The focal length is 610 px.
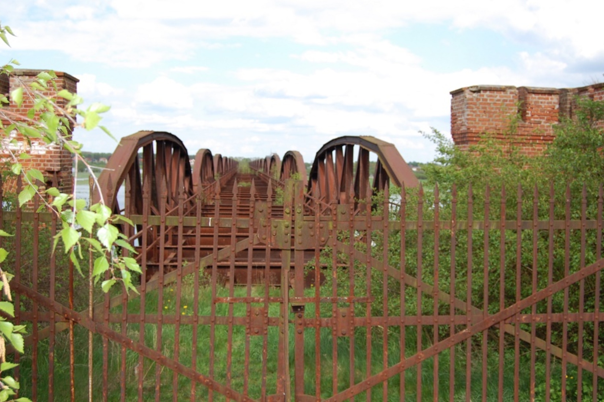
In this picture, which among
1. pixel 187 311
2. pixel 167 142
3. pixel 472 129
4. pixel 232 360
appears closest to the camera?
pixel 232 360

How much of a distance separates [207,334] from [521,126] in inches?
268

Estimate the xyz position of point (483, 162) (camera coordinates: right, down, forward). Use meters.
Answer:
(2.34, -0.50, 7.78)

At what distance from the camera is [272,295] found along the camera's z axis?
909 centimetres

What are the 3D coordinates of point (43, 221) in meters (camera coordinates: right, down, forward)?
(-1.90, 0.15, 4.43)

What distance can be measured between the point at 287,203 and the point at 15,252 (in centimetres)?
233

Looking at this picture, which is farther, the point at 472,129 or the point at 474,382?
the point at 472,129

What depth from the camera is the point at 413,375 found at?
5.61 meters

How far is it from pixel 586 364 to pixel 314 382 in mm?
2343

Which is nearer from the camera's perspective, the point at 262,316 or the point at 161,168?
the point at 262,316

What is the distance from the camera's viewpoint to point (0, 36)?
3398 mm

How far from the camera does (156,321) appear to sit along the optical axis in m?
4.45

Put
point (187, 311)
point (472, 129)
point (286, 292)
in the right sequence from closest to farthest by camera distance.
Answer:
1. point (286, 292)
2. point (187, 311)
3. point (472, 129)

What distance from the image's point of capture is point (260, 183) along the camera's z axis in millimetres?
26391

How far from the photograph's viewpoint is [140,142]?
9.49 m

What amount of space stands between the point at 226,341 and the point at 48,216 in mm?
2906

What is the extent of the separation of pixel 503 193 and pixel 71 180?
359 inches

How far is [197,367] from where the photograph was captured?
6.01 m

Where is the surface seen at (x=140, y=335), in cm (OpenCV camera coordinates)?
(-120, 100, 451)

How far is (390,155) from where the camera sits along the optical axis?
30.5 ft

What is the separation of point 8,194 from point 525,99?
8571 mm

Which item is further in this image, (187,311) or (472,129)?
(472,129)

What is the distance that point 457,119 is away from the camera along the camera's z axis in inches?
428
